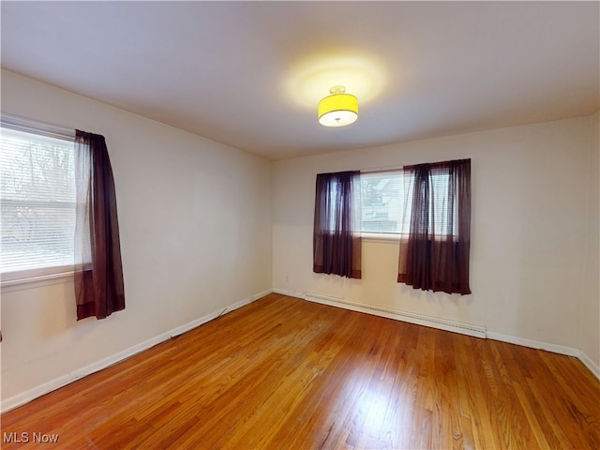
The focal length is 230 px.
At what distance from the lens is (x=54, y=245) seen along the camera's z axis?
1.88 meters

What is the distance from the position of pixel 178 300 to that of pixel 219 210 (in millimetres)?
1252

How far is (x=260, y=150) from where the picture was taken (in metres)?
3.59

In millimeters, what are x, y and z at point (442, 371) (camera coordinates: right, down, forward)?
(1300, 1334, 2115)

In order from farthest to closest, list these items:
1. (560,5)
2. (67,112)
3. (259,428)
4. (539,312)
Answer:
1. (539,312)
2. (67,112)
3. (259,428)
4. (560,5)

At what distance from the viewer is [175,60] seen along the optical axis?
1.51 meters

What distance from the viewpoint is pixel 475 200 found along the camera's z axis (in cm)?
273

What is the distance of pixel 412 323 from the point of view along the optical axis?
10.2 feet

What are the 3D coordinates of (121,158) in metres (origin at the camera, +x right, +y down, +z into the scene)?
(-1.72, -0.64, 2.24)

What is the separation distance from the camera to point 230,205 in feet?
11.3

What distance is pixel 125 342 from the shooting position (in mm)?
2295

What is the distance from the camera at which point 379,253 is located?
3338 millimetres

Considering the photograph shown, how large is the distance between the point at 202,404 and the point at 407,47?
277cm

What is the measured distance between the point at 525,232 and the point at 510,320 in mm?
997

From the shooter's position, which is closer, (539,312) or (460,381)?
(460,381)

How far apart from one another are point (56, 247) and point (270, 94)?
2.14m

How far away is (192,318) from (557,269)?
411 cm

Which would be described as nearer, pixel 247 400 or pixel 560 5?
pixel 560 5

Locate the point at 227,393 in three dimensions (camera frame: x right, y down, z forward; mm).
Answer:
(-573, 1328, 1836)

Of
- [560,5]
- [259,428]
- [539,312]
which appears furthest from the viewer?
[539,312]

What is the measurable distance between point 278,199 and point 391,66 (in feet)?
9.55

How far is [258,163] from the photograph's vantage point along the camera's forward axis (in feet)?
12.9

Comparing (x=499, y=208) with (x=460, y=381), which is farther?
(x=499, y=208)
